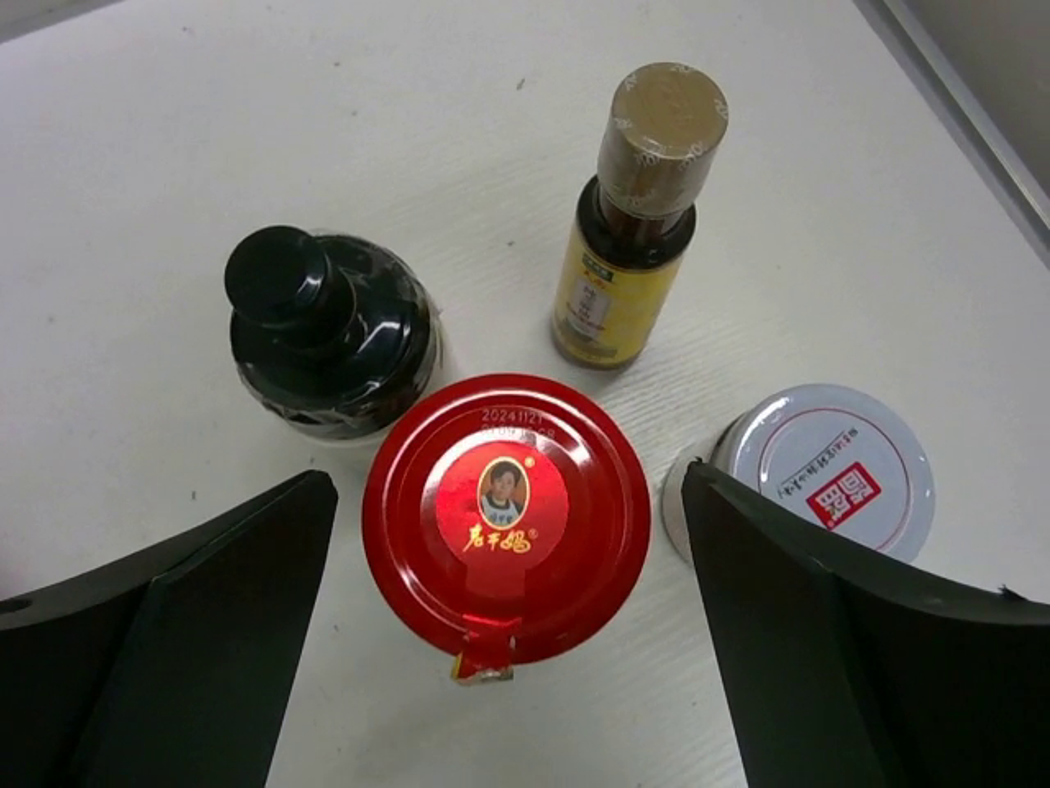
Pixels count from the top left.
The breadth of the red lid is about 65 millimetres.
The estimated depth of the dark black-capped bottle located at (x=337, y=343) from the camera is 170 millimetres.
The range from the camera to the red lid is 145 millimetres.
